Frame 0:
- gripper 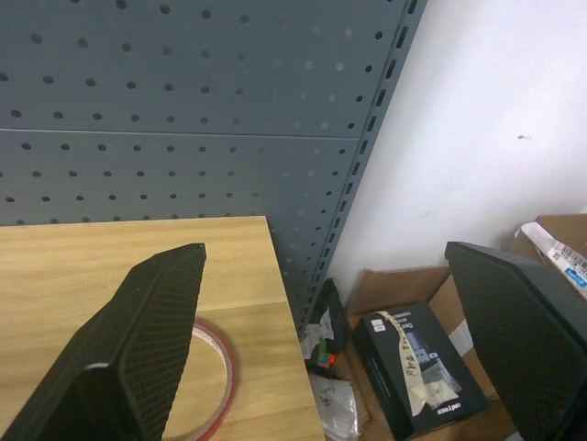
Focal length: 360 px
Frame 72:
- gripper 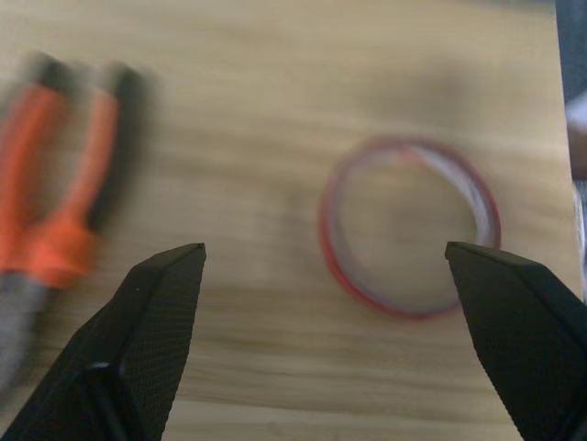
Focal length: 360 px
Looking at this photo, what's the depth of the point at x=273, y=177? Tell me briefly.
Roughly 17.0 cm from the viewpoint.
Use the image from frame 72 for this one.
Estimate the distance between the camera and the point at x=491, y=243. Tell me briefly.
Close to 16.7 cm.
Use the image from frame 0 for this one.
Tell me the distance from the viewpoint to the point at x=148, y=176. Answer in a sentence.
Its depth is about 29.2 cm.
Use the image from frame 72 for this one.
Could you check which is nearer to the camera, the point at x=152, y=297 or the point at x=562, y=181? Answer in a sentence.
That's the point at x=152, y=297.
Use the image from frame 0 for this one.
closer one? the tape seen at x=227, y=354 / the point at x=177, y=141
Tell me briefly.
The tape seen at x=227, y=354, by the look of it.
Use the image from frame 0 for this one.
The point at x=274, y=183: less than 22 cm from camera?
no
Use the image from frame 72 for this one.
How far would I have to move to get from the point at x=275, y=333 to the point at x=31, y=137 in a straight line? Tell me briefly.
Close to 13.6 cm.
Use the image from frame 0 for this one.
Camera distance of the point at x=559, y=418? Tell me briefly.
Close to 6.2 cm.
